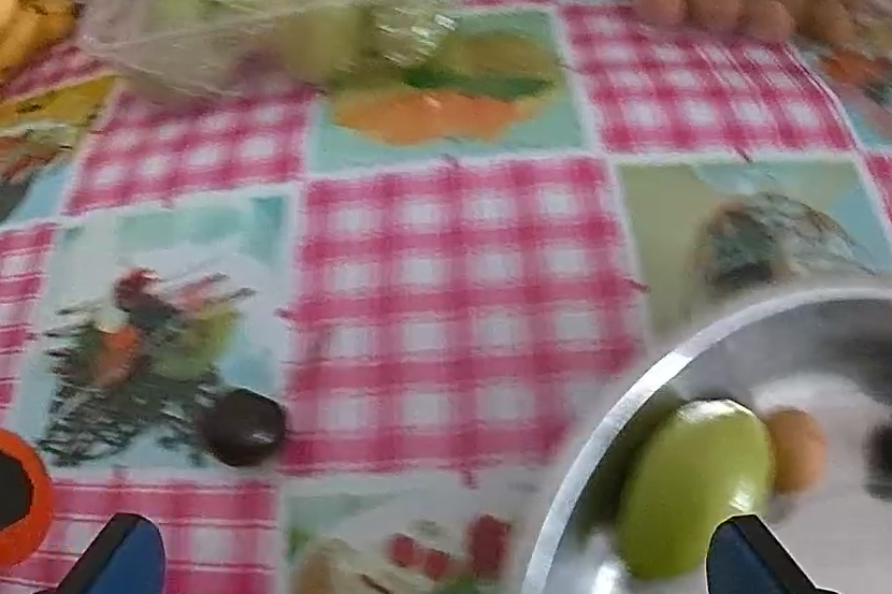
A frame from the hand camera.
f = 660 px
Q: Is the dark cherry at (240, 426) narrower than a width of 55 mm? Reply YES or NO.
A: YES
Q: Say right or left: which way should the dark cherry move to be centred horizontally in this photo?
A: Right
